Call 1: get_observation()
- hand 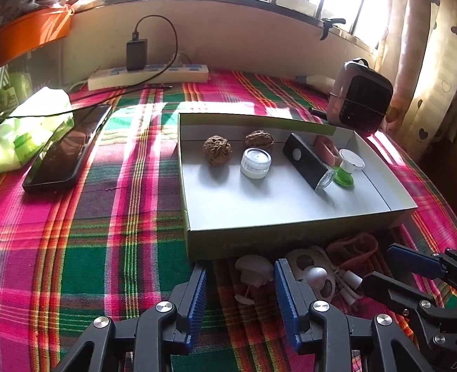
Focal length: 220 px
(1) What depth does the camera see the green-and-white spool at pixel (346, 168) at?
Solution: approx. 0.214 m
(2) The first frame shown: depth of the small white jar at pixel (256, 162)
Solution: approx. 0.194 m
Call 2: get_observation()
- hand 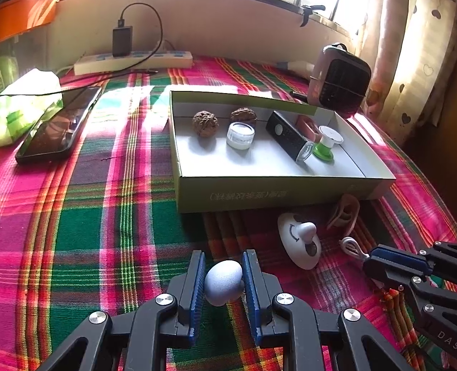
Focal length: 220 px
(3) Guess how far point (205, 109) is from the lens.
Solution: approx. 0.252 m
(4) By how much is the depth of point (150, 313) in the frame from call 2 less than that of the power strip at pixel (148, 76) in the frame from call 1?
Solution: 0.302 m
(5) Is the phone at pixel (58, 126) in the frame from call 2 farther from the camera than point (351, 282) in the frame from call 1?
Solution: yes
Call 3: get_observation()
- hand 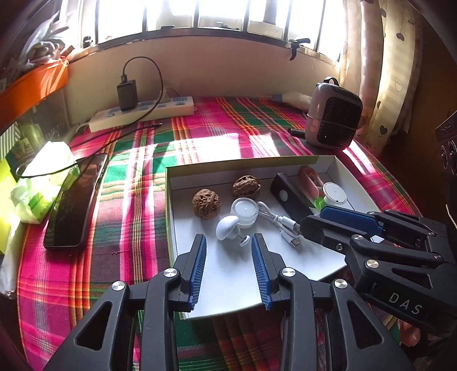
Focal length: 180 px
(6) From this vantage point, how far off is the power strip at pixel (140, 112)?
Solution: approx. 0.317 m
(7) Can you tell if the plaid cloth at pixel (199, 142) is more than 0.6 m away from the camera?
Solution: no
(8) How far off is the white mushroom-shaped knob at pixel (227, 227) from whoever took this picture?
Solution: approx. 0.149 m
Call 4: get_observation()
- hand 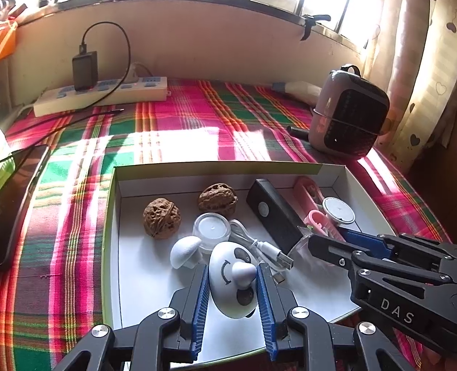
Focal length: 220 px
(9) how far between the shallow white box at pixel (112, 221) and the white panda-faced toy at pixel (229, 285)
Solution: approx. 0.092 m
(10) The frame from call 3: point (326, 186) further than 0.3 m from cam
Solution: no
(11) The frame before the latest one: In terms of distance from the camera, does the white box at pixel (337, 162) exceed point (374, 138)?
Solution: no
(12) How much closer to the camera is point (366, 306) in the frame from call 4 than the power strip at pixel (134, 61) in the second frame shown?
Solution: 0.284 m
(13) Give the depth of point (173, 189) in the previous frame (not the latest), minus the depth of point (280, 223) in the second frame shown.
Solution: 0.050 m
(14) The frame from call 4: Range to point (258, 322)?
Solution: approx. 0.127 m
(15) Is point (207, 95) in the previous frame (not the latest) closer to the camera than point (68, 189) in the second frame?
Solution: no
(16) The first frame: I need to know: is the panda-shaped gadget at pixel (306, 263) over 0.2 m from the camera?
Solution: no
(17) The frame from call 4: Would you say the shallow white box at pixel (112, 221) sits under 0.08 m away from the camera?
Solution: no
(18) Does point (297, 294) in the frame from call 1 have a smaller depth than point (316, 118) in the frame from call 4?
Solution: yes
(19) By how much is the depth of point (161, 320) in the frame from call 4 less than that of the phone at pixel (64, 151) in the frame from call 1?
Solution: 0.134 m
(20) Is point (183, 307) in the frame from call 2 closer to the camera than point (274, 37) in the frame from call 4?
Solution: yes
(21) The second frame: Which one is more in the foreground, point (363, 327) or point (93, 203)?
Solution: point (363, 327)
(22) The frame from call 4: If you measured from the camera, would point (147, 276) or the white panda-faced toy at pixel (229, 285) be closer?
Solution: the white panda-faced toy at pixel (229, 285)
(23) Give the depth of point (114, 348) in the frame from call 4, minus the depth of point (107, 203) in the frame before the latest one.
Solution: -0.126 m
